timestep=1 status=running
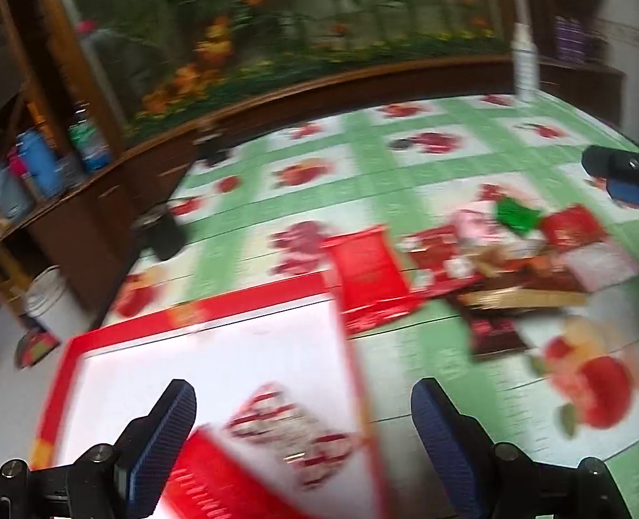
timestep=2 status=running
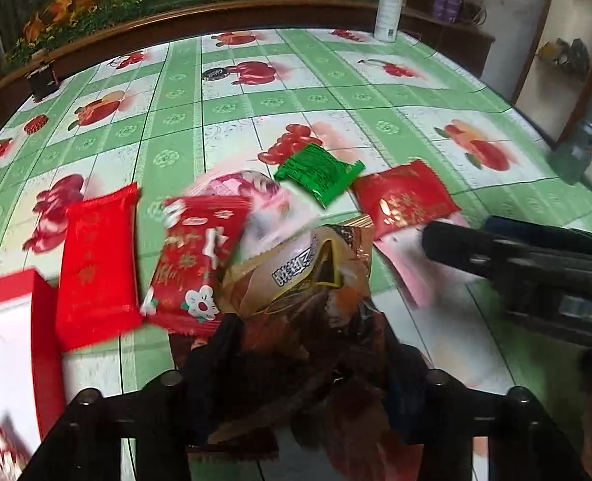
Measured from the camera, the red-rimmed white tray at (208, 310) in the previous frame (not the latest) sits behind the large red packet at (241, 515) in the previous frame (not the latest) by 12.8 cm.
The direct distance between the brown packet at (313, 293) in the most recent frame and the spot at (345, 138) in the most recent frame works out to 18.4 cm.
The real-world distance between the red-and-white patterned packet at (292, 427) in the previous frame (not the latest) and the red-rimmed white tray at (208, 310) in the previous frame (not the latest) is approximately 12.6 cm.
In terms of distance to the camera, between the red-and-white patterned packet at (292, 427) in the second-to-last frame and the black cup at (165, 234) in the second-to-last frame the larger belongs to the black cup.
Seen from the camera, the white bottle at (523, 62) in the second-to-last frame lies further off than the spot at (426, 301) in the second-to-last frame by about 26.7 cm.
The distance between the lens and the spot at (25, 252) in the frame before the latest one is 147.8 cm.
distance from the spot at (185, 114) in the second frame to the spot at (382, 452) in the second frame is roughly 31.4 cm
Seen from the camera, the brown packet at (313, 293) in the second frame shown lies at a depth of 10.2 cm.
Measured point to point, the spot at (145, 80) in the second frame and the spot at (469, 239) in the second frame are 43.1 cm apart.
